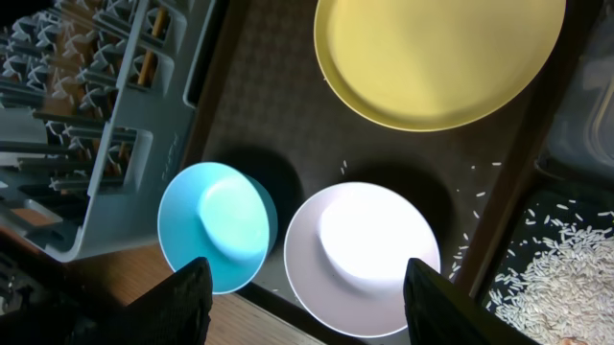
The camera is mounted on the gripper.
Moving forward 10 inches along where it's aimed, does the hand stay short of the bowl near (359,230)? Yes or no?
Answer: No
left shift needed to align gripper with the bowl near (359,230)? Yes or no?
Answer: No
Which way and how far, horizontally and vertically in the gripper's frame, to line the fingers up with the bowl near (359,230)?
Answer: Right: 1.9 inches / down: 3.5 inches
